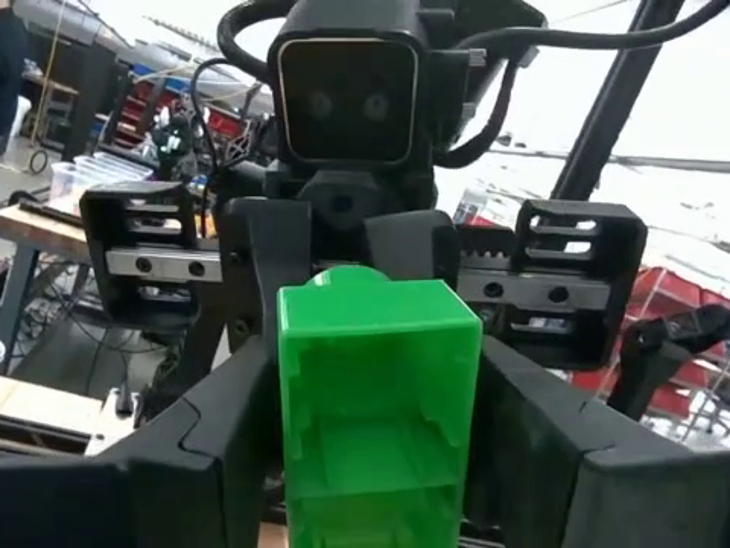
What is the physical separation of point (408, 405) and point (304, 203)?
81mm

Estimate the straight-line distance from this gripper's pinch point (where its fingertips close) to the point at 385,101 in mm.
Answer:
89

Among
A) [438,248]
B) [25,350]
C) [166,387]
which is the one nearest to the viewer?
[438,248]

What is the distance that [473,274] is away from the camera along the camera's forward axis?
0.162 metres

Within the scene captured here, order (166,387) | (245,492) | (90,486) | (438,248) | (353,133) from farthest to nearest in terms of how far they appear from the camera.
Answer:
(166,387) > (353,133) > (438,248) > (245,492) > (90,486)

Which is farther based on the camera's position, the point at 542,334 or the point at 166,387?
the point at 166,387

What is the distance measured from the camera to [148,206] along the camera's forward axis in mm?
167

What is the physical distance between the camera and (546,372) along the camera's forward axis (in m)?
0.089

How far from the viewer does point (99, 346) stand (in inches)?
87.00

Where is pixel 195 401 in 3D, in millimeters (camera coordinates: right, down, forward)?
(-26, 19, 72)

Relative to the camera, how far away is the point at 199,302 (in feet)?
0.576

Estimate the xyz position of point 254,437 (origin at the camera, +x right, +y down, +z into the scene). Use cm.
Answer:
(-1.9, 2.8, 8.2)

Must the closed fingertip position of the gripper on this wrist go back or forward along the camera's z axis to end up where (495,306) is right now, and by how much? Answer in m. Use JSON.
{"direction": "forward", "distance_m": 0.057}

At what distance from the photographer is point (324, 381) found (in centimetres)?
7.8

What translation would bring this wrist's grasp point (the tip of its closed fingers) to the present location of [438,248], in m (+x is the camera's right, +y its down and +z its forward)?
(0.019, -0.027, 0.029)

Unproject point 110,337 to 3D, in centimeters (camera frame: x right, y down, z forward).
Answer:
(-126.1, 31.3, 233.6)

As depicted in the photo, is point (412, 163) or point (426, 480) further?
point (412, 163)

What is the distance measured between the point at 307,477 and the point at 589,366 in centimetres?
12.1

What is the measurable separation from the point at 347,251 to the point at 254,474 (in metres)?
0.087

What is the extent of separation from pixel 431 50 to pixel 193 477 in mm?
141

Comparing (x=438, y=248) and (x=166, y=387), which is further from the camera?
(x=166, y=387)

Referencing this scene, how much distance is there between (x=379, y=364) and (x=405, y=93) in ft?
0.345

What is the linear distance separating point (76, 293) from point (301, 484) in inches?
108.10

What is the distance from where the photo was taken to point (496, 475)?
3.55 inches

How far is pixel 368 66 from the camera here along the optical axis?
152mm

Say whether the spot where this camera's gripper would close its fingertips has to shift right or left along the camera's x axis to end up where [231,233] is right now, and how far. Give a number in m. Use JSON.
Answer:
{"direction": "left", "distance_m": 0.042}

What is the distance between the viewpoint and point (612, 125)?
1.992 ft
